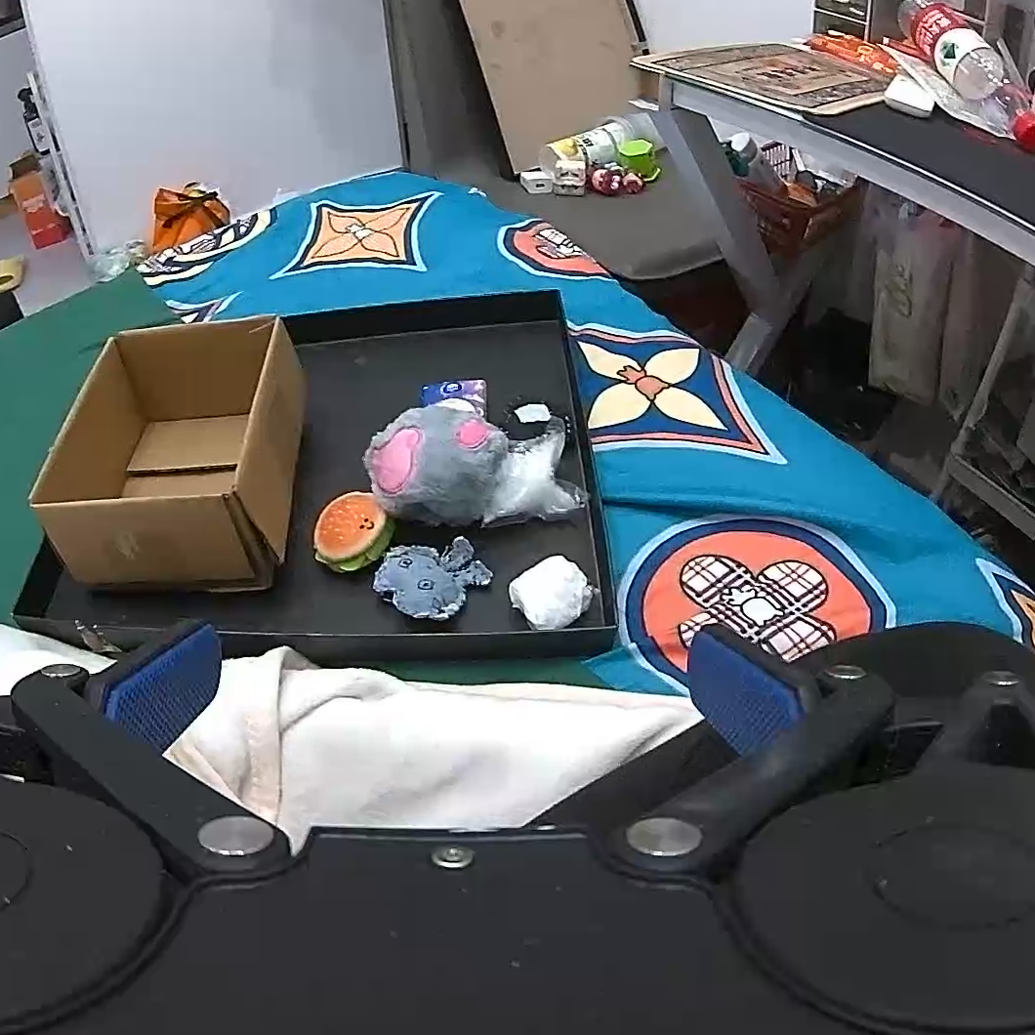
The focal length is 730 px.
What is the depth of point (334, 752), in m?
0.340
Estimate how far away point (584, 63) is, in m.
0.992
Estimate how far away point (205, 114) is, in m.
1.548
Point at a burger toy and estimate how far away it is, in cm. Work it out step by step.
Pixel: (351, 530)
Opposite edges: (321, 562), (379, 504)
Size in the image = √((379 − 321)² + (562 − 504)²) = 82 px
Actual size ≈ 5.2 cm
Depth = focal length × actual size / size in the image = 730 × 5.2 / 82 = 46.3 cm
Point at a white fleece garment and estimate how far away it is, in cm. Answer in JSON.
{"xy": [433, 745], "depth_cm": 33.9}
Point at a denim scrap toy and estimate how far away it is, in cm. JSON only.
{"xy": [428, 579], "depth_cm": 43.1}
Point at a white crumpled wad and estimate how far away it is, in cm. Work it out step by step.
Pixel: (552, 594)
Opposite edges: (523, 616), (583, 571)
Size in the image = √((583 − 523)² + (616 − 571)²) = 75 px
Actual size ≈ 4.4 cm
Depth = focal length × actual size / size in the image = 730 × 4.4 / 75 = 42.8 cm
